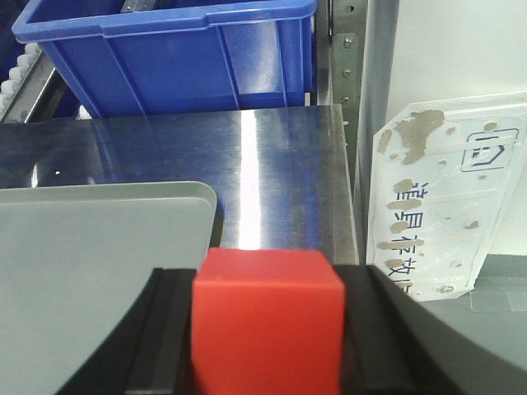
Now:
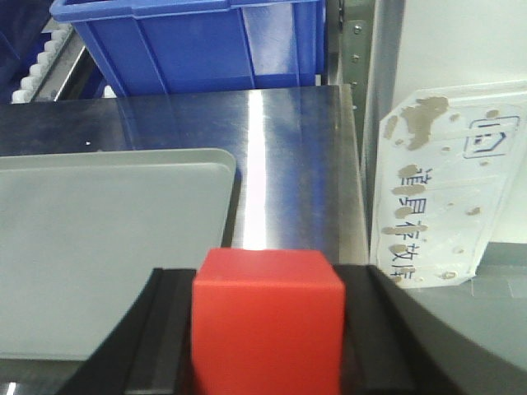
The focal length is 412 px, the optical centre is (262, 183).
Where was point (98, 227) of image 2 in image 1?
[62, 275]
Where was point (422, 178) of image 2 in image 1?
[418, 192]
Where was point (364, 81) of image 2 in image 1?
[356, 96]
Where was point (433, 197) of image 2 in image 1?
[430, 212]
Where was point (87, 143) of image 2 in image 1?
[57, 173]
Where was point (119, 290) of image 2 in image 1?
[82, 355]
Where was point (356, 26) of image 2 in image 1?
[347, 40]
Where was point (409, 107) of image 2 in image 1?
[404, 121]
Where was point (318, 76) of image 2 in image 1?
[307, 94]
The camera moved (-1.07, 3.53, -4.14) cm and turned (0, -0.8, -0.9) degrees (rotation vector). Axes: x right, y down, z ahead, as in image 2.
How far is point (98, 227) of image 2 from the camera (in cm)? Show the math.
Same point in image 1: (62, 275)
Lens distortion: small
Without the rotation = (62, 275) rotated by (0, 0.8, 0.9) degrees = (68, 271)
Shift in y = 271 - 227 = 44 px
Pixels from centre = 271 - 183 = 88 px
Depth = (focal length · move down - pixels from centre · move ahead) / shift = (412 · 3.53 - 88 · (-4.14)) / 44 = (1454.36 - (-364.32)) / 44 = 1818.68 / 44 = 41.3 cm
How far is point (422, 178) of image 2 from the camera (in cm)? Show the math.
Same point in image 1: (418, 192)
Lens distortion: small
Without the rotation = (418, 192) rotated by (0, 0.8, 0.9) degrees = (424, 195)
Shift in y = 195 - 178 = 17 px
Pixels from centre = 195 - 183 = 12 px
Depth = (focal length · move down - pixels from centre · move ahead) / shift = (412 · 3.53 - 12 · (-4.14)) / 17 = (1454.36 - (-49.68)) / 17 = 1504.04 / 17 = 88.5 cm
